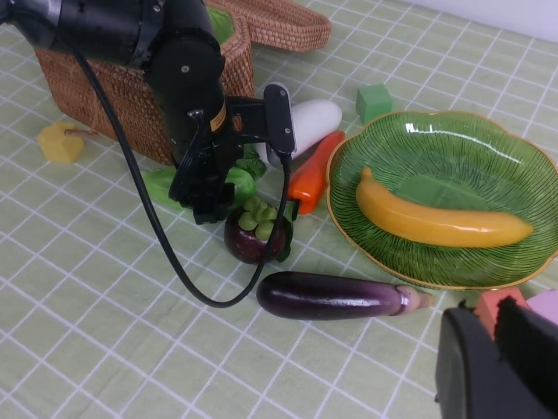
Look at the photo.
Operator: Could you check if point (385, 234) is closer to the camera than 100 cm? (yes/no)
Robot: yes
Operator: From where this photo was taken, how far away is point (455, 160) in centimeters? Roughly is fine.
Robot: 62
Operator: Checking: how far is point (382, 362) from my camera right now in centimeters? Roughly is fine.
Robot: 47
